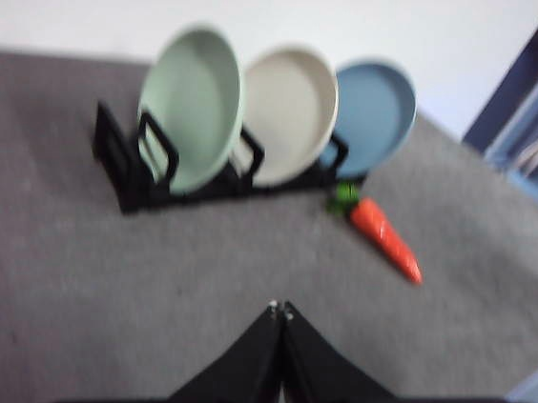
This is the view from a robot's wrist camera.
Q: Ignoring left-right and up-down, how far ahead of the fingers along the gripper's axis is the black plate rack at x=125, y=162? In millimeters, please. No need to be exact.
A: 389 millimeters
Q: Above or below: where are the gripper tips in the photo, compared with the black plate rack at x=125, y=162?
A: below
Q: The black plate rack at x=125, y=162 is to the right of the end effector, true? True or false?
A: false
